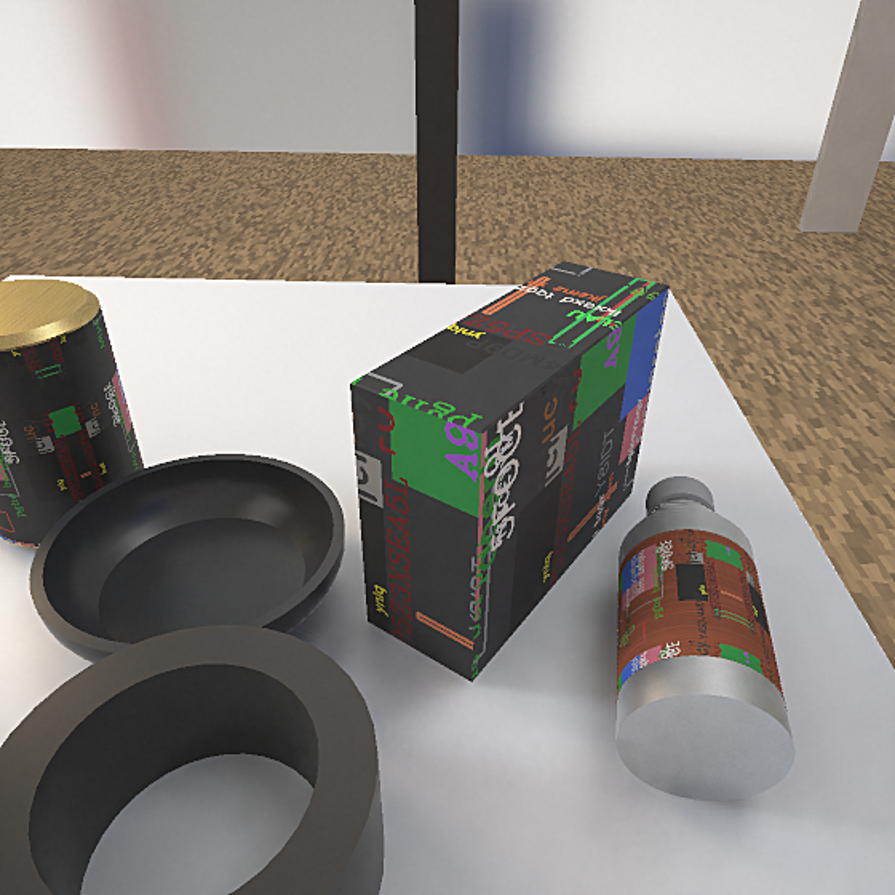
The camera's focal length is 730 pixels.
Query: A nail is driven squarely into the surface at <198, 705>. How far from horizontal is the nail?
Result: 0 deg
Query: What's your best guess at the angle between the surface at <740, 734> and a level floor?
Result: 90 deg
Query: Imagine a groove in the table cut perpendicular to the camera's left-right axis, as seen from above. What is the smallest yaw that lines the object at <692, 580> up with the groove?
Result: 11 deg
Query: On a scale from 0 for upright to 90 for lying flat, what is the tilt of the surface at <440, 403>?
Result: 90 deg
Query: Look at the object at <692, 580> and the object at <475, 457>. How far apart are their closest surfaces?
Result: 1.8 cm
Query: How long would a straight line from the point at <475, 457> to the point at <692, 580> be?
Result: 9.5 cm
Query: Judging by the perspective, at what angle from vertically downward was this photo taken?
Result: 56 deg
